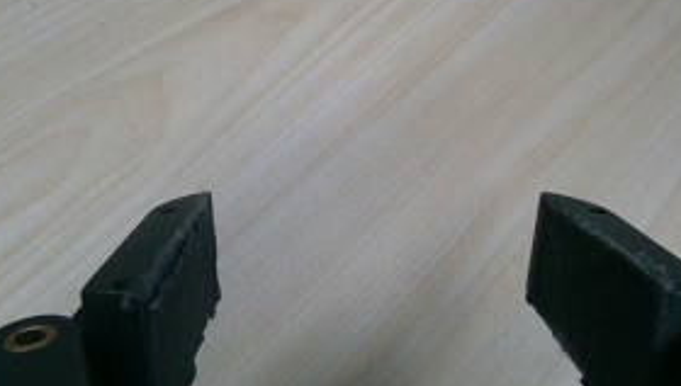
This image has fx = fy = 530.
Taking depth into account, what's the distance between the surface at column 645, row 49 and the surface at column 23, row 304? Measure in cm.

~21.9 cm

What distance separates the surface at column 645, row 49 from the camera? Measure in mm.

~194 mm

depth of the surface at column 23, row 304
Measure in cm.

~13.7 cm

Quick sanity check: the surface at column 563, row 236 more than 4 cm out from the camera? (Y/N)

Y

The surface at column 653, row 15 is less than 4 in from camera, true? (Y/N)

N

